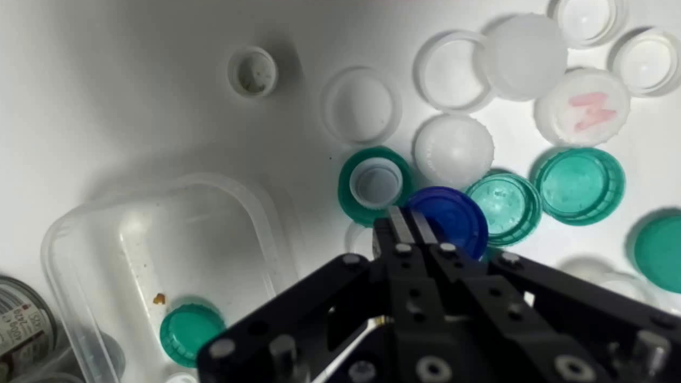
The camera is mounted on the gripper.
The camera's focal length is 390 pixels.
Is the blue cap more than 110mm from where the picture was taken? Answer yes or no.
Yes
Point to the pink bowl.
I can't find the pink bowl in this picture.
